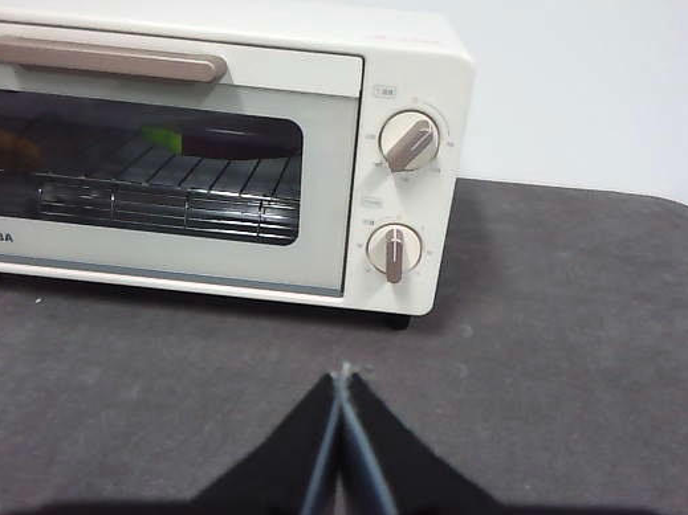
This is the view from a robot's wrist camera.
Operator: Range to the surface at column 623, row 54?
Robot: 70 cm
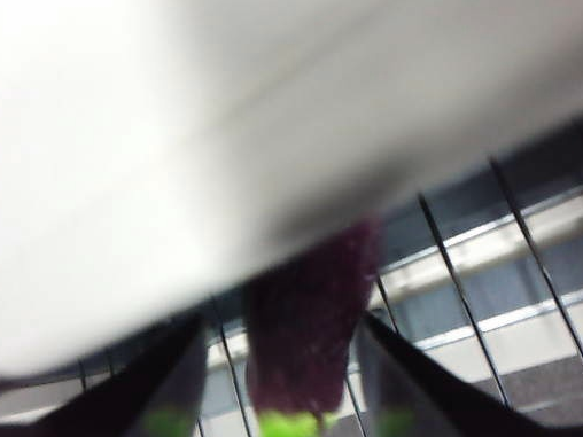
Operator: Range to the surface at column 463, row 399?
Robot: 9 cm
